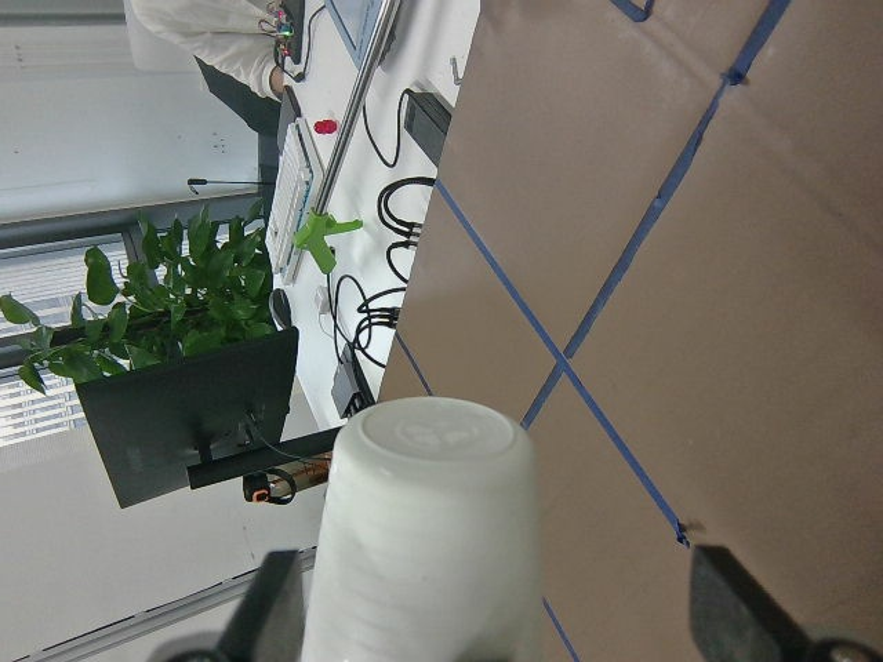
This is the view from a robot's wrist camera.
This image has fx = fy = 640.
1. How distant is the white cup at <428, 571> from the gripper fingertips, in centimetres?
1.6
